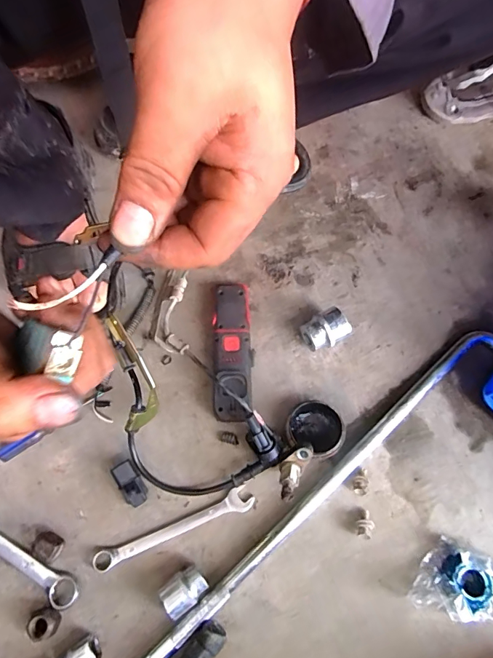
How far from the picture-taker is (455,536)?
41.0cm

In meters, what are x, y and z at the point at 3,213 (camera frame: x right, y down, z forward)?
(-0.174, -0.082, 0.302)

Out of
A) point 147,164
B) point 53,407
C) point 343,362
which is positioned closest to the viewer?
point 147,164

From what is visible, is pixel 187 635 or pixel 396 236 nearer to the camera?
pixel 187 635

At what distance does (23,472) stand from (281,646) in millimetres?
290

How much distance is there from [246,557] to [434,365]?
280mm

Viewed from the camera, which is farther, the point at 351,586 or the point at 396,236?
the point at 396,236

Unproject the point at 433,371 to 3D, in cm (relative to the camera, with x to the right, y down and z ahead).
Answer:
(20.3, 4.6, 45.9)

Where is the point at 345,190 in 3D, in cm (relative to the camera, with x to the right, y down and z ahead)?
(13.2, -18.5, 56.3)

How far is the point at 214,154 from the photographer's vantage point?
0.546ft

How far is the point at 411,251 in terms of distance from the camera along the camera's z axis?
1.723ft

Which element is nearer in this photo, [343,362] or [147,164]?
[147,164]

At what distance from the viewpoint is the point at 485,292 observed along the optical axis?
0.507 m

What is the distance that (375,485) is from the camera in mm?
426

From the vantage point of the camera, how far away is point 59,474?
1.359 feet

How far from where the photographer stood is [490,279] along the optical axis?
1.688 ft

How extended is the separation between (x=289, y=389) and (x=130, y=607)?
0.828 feet

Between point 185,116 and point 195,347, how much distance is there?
347mm

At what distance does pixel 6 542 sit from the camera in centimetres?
39.0

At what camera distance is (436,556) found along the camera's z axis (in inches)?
15.70

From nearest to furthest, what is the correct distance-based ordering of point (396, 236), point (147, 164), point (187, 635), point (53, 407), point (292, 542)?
point (147, 164)
point (53, 407)
point (187, 635)
point (292, 542)
point (396, 236)

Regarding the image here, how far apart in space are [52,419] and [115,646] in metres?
0.310

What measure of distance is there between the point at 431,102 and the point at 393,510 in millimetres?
544
